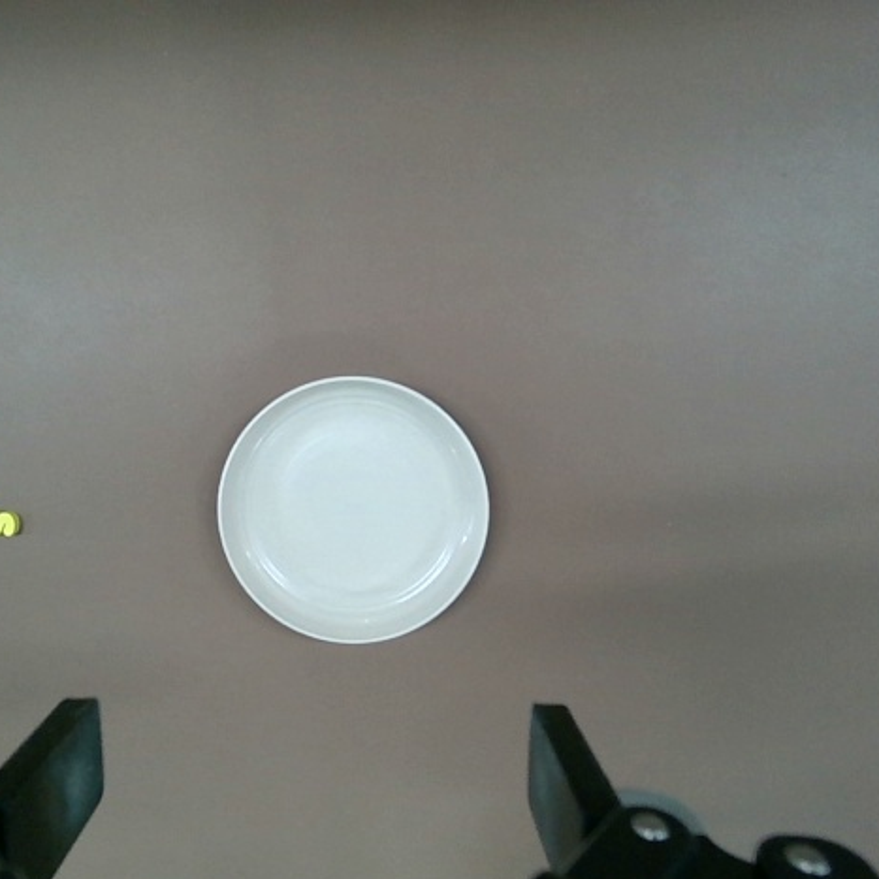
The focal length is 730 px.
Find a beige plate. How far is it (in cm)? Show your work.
Pixel: (351, 511)
Edge pixels: (217, 511), (490, 511)
Span in pixels = 490 − 217 = 273 px
True span ≈ 20.0 cm
Distance = focal length × true span / span in pixels = 730 × 20.0 / 273 = 53.5 cm
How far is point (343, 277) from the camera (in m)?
0.535
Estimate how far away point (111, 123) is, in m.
0.528
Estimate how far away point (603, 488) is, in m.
0.546
